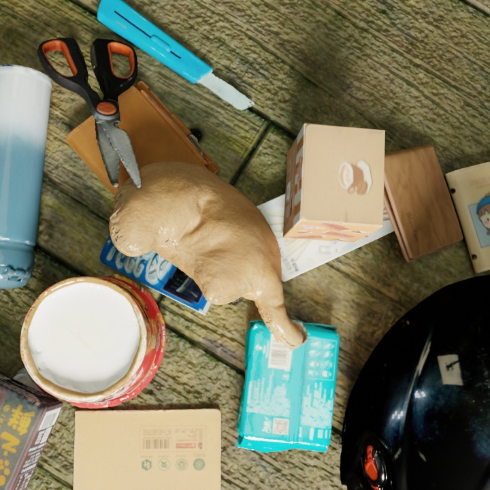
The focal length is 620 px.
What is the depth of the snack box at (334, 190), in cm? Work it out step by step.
Edges: (334, 126), (334, 240)
Actual size ~ 11.1 cm
Size in pixels = 240 - 126 = 114 px
Depth = focal length * actual size / size in pixels = 620 * 11.1 / 114 = 60.4 cm
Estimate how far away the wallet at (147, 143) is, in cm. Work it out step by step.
Edges: (138, 81), (214, 173)
Actual size ~ 12.6 cm
Size in pixels = sqrt((214 - 138)**2 + (173 - 81)**2) = 119 px
Depth = focal length * actual size / size in pixels = 620 * 12.6 / 119 = 65.6 cm
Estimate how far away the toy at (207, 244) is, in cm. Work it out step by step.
Edges: (108, 222), (306, 333)
Actual size ~ 21.5 cm
Size in pixels = sqrt((306 - 108)**2 + (333 - 222)**2) = 227 px
Depth = focal length * actual size / size in pixels = 620 * 21.5 / 227 = 58.7 cm
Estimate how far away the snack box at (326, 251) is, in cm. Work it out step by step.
Edges: (281, 271), (391, 221)
Actual size ~ 12.8 cm
Size in pixels = sqrt((391 - 281)**2 + (271 - 221)**2) = 121 px
Depth = focal length * actual size / size in pixels = 620 * 12.8 / 121 = 65.6 cm
